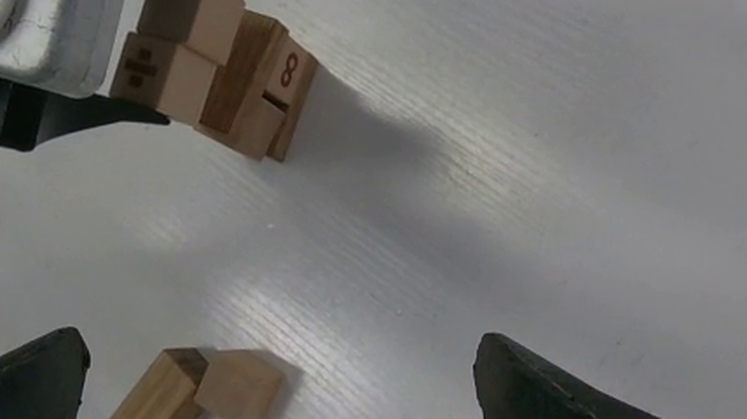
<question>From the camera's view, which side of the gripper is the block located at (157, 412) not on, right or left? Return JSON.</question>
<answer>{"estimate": "right"}</answer>
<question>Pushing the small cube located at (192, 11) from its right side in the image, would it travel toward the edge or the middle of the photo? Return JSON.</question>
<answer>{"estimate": "the edge"}</answer>
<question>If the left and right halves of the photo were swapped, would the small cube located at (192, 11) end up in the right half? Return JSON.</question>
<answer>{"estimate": "yes"}</answer>
